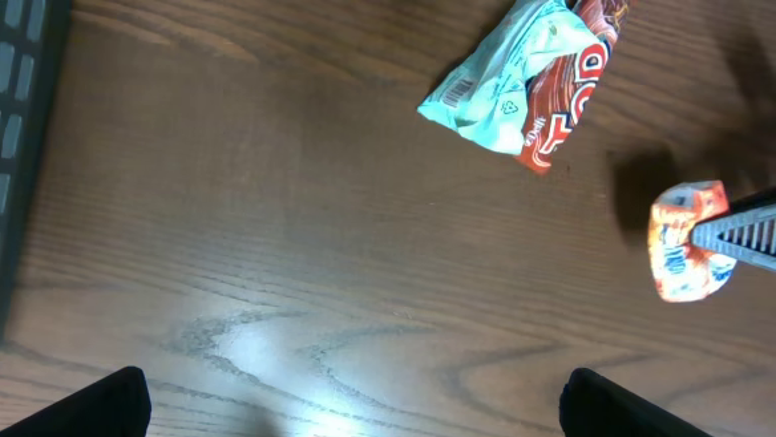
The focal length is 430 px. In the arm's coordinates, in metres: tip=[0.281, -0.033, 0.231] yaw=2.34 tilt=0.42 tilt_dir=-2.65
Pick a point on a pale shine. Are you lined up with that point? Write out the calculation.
Pale shine: pixel (278, 365)
Going straight down, the gripper lands at: (315, 267)
Gap right in the picture ≈ -0.029 m
Gap up in the picture ≈ -0.078 m
Picture right, in the arm's axes = (cos(yaw), sin(yaw)) = (cos(2.34), sin(2.34)) = (-0.696, 0.718)
Picture up, in the arm's axes = (-sin(yaw), cos(yaw)) = (-0.718, -0.696)
Move = gap right · picture right + gap up · picture up = -0.029 · (-0.696, 0.718) + (-0.078) · (-0.718, -0.696) = (0.076, 0.033) m
Goal = tip + move = (0.281, -0.033) + (0.076, 0.033) = (0.357, 0.000) m
Distance to move = √(0.076² + 0.033²) = 0.083 m
Lined up (within 0.02 m)? 0.083 ≥ 0.02, so no
